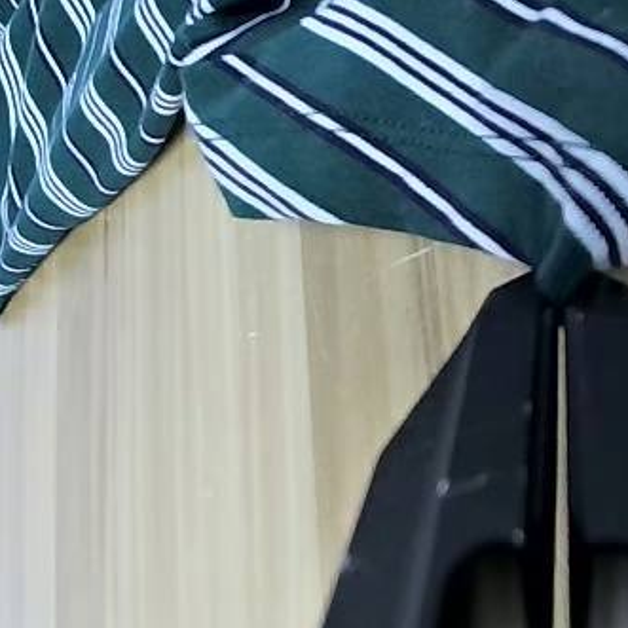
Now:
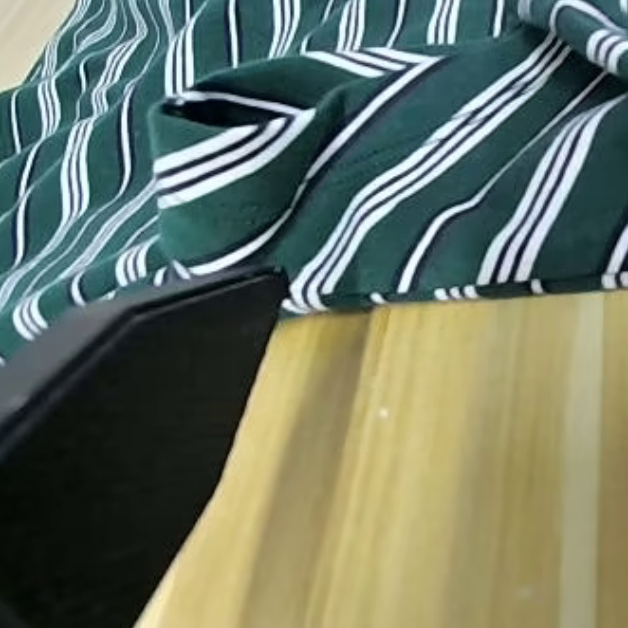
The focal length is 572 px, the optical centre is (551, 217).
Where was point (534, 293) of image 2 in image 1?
moved
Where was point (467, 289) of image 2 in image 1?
moved
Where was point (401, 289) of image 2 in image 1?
moved
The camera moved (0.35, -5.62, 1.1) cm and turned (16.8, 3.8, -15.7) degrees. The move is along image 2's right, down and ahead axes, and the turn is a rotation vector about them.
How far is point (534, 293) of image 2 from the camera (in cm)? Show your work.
Match in image 1: it moved, so can't triangulate
Depth by eye ≈ 11.6 cm
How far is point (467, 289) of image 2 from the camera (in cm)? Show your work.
Match in image 1: it moved, so can't triangulate
Depth by eye ≈ 12.0 cm
